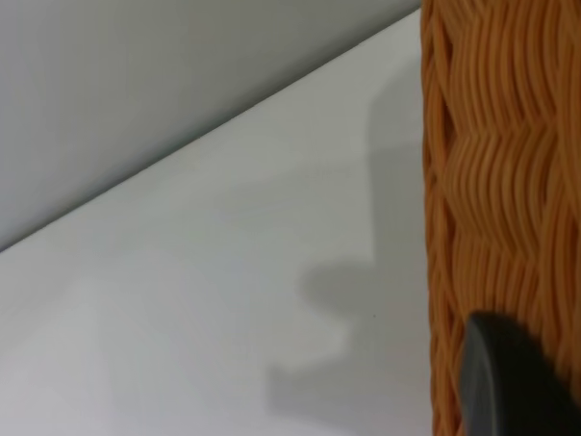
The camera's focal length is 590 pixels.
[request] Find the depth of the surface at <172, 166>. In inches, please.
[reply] 16.2 in.
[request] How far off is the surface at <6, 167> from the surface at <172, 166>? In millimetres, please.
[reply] 102 mm.
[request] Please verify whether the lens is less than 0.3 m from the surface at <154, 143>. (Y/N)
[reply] N.
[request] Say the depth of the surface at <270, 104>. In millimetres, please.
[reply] 408 mm.
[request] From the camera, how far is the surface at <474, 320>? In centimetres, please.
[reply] 12.1 cm.
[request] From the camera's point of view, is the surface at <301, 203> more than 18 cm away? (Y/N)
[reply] Y.
